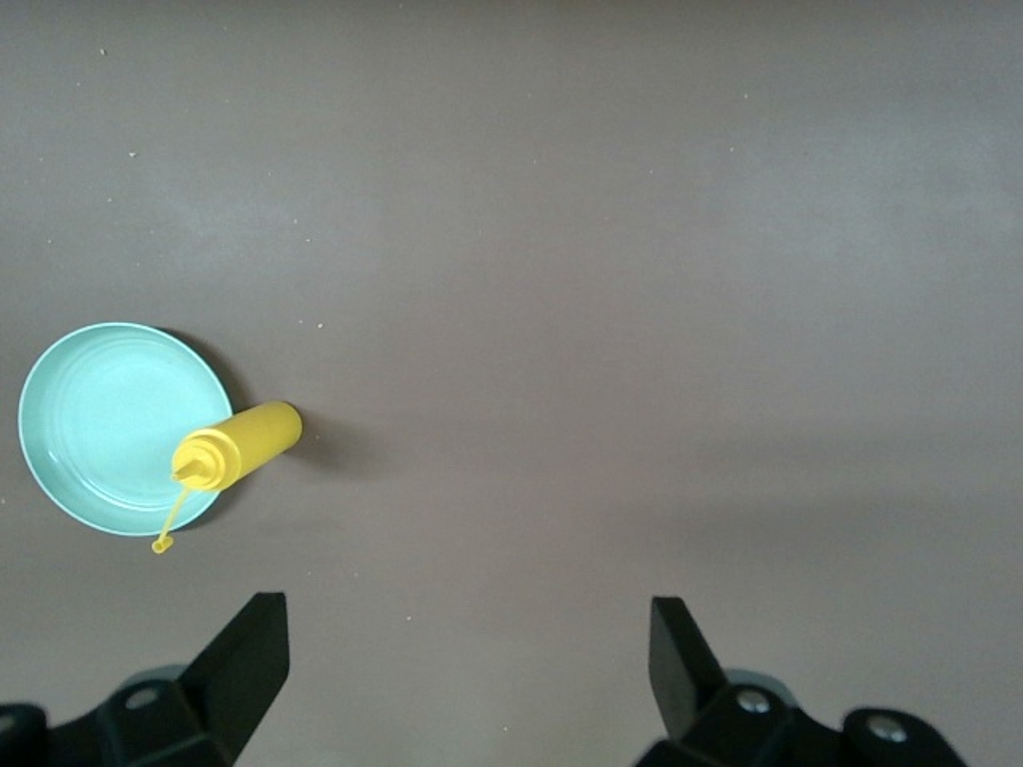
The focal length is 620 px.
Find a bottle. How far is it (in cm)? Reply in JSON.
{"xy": [226, 451], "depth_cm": 43.9}
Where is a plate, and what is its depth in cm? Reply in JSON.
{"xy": [112, 398], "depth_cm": 57.3}
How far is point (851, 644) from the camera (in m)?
0.599
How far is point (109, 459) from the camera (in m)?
0.581
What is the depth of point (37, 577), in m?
0.605
